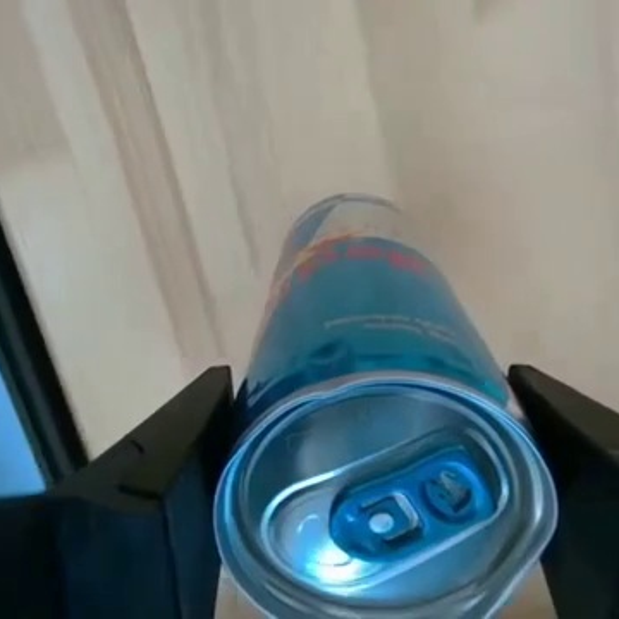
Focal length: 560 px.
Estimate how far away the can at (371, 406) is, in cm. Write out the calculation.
True size: about 4.1 cm
Opposite edges: (241, 406), (516, 406)
Size in the image = 516 - 241 = 275 px
Depth = focal length * true size / size in the image = 560 * 4.1 / 275 = 8.3 cm
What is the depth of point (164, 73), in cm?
25.1
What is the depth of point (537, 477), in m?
0.080
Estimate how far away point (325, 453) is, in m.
0.080
